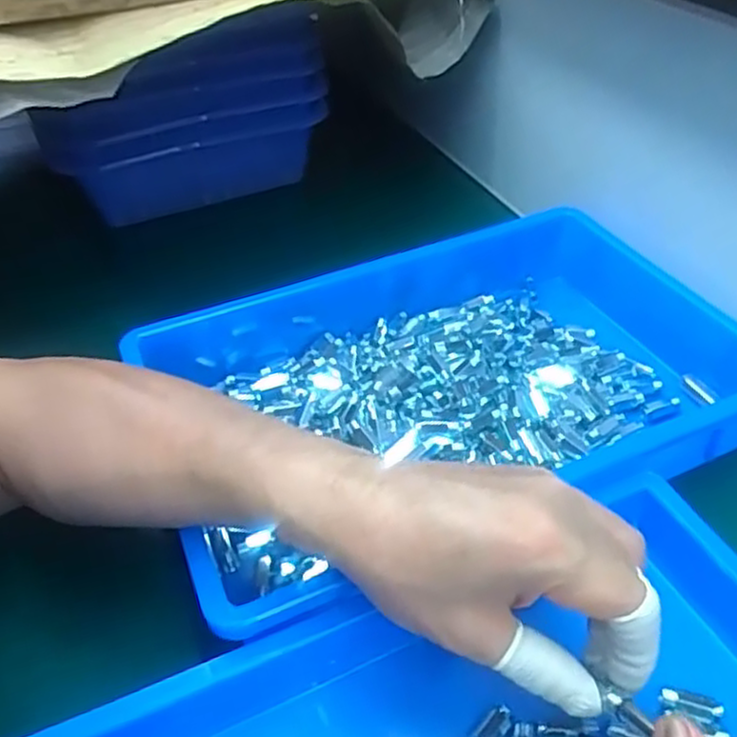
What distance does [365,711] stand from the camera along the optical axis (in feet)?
1.136

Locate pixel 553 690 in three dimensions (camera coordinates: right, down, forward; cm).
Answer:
(7.1, 12.3, 27.3)

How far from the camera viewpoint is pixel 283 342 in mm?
543

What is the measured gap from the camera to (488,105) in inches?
27.96

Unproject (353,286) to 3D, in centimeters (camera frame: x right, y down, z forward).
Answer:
(-1.0, -6.0, 53.1)

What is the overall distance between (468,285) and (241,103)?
0.921 ft

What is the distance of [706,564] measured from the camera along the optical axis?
35.7 cm

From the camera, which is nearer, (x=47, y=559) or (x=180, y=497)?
(x=180, y=497)

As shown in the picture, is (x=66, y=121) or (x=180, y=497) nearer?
(x=180, y=497)

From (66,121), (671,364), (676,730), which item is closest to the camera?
(676,730)

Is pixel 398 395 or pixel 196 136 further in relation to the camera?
pixel 196 136

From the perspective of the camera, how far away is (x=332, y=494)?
28.9 cm

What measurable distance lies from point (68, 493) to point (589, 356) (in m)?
0.347

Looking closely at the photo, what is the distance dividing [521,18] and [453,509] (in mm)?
511

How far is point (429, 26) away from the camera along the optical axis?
0.647m

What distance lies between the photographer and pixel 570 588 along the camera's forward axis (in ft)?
0.827

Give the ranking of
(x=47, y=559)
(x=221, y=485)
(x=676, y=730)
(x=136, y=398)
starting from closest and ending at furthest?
(x=676, y=730) → (x=221, y=485) → (x=136, y=398) → (x=47, y=559)

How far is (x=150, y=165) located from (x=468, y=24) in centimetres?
31.2

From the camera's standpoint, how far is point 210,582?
0.344 meters

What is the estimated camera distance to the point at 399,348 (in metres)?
0.513

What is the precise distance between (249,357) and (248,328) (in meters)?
0.022

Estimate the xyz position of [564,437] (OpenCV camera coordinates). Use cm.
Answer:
(12.3, 4.3, 44.9)

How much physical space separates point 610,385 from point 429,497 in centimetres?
26.9
